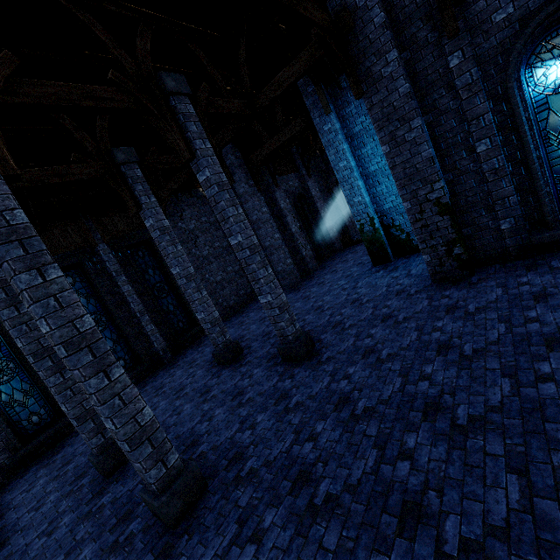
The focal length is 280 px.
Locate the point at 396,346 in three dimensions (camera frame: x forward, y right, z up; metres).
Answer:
(5.88, 2.45, -1.40)

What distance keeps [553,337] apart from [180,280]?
8.63 m

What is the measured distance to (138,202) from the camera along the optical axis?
8.29 meters

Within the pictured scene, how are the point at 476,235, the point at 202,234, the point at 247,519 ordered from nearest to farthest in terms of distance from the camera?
the point at 247,519 → the point at 476,235 → the point at 202,234

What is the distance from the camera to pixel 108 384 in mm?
3990

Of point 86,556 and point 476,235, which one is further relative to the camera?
point 476,235

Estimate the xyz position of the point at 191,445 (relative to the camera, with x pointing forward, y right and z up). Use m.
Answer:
(5.89, -1.87, -3.49)

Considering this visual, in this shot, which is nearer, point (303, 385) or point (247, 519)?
point (247, 519)

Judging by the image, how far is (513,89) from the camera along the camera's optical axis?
5.67 m

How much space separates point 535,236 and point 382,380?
16.3ft

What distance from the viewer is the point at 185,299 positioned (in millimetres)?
13852

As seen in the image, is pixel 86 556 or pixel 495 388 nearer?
pixel 495 388

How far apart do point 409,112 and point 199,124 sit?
16.1ft

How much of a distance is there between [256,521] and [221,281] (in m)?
12.7

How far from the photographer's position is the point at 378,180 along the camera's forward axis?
10812mm

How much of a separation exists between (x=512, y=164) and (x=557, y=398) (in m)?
5.34

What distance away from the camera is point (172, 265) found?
343 inches

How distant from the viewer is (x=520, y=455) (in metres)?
3.02

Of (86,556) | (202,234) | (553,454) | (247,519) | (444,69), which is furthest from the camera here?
(202,234)

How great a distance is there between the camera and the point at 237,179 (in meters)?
14.1

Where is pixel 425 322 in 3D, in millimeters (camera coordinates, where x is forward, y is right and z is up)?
(6242, 3248, -946)

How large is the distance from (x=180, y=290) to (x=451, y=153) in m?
12.0

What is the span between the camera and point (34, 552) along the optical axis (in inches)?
198
